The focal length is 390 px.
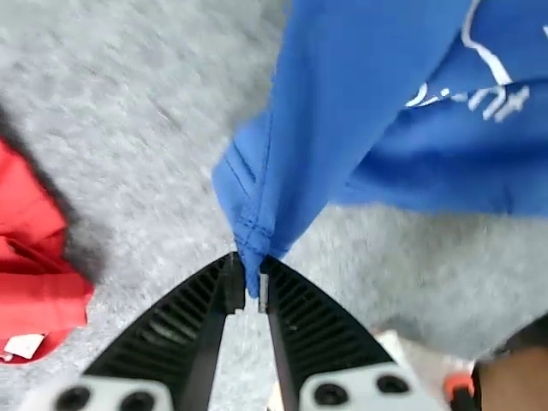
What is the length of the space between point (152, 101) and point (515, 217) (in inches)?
8.12

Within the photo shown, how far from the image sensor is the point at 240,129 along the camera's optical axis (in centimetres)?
19.2

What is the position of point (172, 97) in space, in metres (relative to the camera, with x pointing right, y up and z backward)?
(-0.043, 0.049, -0.185)

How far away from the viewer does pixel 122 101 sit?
185mm

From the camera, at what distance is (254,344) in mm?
259

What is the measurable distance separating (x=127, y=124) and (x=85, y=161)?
3.1cm

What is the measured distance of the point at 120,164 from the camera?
200mm

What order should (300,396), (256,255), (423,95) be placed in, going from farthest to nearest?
(423,95) → (256,255) → (300,396)

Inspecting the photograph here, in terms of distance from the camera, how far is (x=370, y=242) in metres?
0.225

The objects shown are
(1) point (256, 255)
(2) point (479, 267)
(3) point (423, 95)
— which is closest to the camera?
(1) point (256, 255)

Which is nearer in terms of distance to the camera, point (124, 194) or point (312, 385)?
point (312, 385)

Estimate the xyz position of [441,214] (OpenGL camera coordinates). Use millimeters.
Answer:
(99, -8, -217)

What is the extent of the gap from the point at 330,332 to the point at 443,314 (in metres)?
0.192

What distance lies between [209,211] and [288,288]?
10.8 cm

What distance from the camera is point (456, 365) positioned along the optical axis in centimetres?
27.0

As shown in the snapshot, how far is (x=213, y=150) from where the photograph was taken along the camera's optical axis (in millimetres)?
198

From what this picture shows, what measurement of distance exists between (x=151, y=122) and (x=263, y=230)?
89mm

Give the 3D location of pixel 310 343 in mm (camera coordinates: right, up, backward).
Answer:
(11, -33, -89)

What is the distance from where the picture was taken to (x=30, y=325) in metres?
0.196

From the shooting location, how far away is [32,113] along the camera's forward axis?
186 millimetres

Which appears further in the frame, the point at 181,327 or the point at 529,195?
the point at 529,195

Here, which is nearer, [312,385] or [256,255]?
[312,385]

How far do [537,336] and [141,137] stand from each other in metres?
0.283
